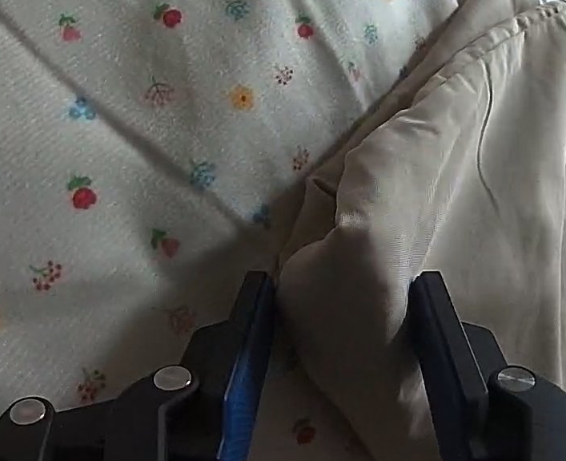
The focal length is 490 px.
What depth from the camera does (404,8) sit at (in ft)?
0.574

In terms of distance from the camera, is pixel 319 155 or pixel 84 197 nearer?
pixel 84 197

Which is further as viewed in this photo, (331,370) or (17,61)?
(331,370)

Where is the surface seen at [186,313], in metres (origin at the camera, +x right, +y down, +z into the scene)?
(-0.022, 0.019, 0.112)

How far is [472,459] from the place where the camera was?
68 mm

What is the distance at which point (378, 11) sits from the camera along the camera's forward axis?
163mm

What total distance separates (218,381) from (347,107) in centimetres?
9.7

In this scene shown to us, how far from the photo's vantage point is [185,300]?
0.368 ft

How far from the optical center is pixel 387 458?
0.428 ft

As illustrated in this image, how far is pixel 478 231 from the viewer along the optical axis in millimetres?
161

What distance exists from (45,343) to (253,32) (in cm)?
9.7

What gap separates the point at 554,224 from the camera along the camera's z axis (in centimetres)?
17.9

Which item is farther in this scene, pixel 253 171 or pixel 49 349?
pixel 253 171

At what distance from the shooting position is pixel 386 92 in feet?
0.527

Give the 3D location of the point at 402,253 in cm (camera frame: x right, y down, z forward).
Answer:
(2.9, 0.6, 11.8)

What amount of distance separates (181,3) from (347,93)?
0.059 m

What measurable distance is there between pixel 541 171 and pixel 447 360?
0.129 metres

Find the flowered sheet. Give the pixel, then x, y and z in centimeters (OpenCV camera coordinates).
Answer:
(14, 0), at (-6.5, -5.1, 9.5)
